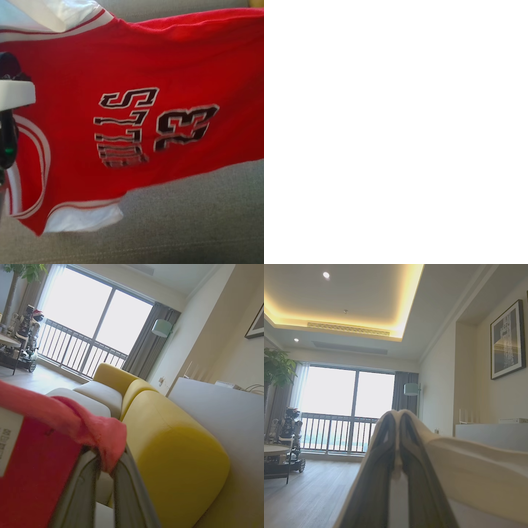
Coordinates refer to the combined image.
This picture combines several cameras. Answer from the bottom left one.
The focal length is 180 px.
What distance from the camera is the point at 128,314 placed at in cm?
327.0

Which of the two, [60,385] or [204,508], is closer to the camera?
[204,508]

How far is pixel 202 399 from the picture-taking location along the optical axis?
1.094 m

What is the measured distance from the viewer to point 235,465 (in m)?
0.629

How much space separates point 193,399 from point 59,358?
9.383ft

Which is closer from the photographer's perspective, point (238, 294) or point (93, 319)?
point (238, 294)

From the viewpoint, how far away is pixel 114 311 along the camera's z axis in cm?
325.6

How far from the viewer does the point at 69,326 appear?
3.249 meters

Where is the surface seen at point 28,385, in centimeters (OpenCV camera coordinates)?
(-127.4, -13.4, 205.6)

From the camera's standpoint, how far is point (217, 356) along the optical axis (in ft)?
5.629

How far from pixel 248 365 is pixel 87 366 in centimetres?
265.6

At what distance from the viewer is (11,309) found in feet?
8.308

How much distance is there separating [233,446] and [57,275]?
146.86 inches

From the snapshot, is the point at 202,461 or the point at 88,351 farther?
the point at 88,351

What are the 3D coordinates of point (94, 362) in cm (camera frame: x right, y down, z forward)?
(-70.9, -63.8, 336.2)

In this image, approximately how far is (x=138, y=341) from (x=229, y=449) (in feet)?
9.056

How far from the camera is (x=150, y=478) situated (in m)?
0.606

